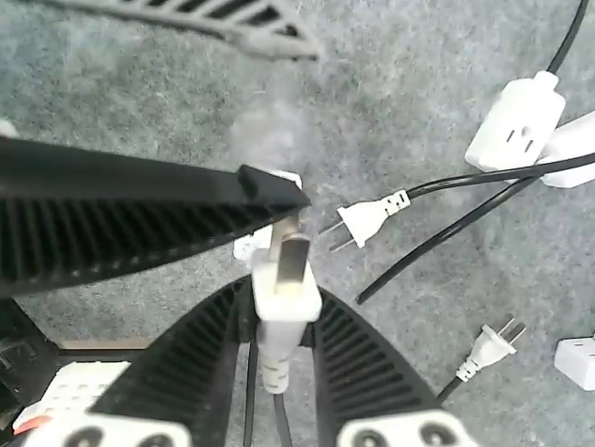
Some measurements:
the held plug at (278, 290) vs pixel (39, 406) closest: held plug at (278, 290)
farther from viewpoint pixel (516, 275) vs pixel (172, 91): pixel (516, 275)
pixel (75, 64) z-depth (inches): 8.3
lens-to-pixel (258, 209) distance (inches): 4.2
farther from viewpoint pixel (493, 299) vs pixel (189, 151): pixel (493, 299)
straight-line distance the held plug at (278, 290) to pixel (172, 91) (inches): 5.8
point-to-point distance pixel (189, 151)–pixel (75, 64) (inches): 2.6
